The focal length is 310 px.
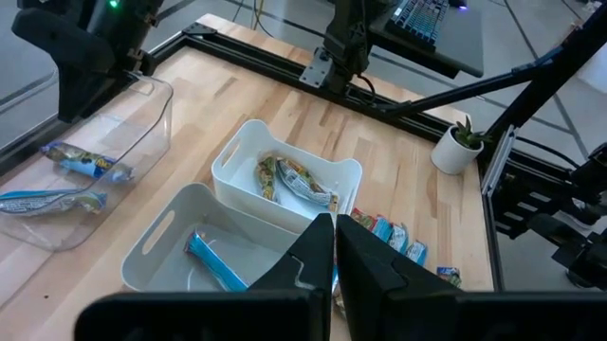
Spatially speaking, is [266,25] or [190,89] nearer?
[190,89]

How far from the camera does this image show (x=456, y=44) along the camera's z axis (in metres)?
0.92

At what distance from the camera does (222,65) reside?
2.254ft

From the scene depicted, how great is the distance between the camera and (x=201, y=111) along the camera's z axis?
0.58 meters

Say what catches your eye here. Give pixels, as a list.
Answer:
- clear bin [115, 151]

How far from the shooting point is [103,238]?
1.277ft

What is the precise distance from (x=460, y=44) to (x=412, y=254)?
75.9 cm

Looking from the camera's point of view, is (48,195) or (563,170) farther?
(563,170)

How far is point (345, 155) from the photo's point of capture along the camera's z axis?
0.59 metres

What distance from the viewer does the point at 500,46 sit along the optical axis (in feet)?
10.32

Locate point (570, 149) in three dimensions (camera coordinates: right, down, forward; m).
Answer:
(2.086, -0.190, 2.395)

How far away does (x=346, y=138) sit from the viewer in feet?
2.06

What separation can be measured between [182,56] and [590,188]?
0.94 metres

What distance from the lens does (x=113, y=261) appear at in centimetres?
37.4

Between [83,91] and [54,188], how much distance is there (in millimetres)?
190

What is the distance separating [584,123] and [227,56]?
11.059 feet

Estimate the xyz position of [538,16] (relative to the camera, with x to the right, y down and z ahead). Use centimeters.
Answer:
(321.1, -217.1, 420.1)

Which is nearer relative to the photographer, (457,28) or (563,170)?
(563,170)
